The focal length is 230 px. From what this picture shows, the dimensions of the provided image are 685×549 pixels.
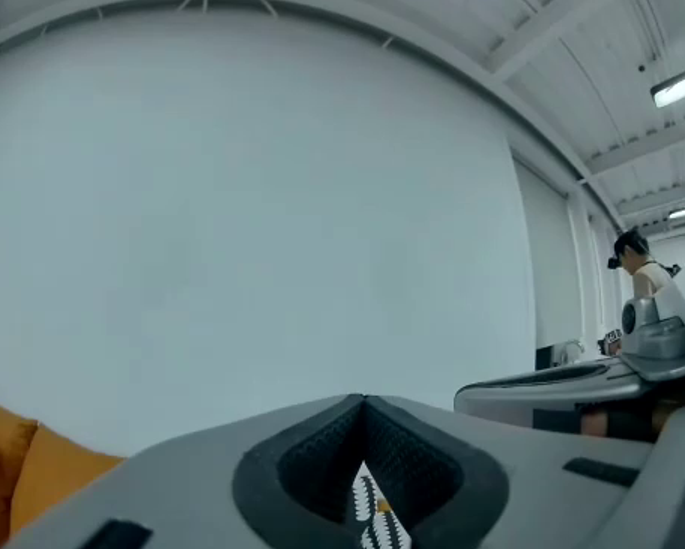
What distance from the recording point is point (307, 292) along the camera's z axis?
2.218ft

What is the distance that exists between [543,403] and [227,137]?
2.976 feet

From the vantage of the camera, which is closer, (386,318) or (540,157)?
(386,318)

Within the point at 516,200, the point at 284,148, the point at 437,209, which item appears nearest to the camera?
the point at 284,148

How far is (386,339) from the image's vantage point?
2.430 feet

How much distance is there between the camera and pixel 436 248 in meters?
0.861

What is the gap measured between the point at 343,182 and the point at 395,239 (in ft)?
0.906

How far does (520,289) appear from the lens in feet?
3.351

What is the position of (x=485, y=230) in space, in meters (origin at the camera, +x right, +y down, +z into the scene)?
(0.697, -0.220, 0.980)

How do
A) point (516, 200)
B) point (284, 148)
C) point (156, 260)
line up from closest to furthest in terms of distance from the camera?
1. point (156, 260)
2. point (284, 148)
3. point (516, 200)

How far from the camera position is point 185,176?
0.598 m

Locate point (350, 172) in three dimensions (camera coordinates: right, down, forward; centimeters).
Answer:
(2.6, -36.9, 78.2)

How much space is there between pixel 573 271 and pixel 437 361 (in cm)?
192.2

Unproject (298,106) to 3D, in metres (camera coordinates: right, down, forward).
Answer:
(-0.175, -0.634, 0.749)

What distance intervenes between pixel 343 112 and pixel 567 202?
2.299 metres

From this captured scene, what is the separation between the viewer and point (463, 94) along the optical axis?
43.98 inches

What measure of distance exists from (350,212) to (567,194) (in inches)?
89.68

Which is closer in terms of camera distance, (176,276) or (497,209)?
(176,276)

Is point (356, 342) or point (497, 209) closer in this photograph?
point (356, 342)

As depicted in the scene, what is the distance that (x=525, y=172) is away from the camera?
4.396 feet

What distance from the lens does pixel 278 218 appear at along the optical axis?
26.70 inches

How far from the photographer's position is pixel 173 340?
53.4 cm

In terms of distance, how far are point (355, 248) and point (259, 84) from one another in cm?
73.5
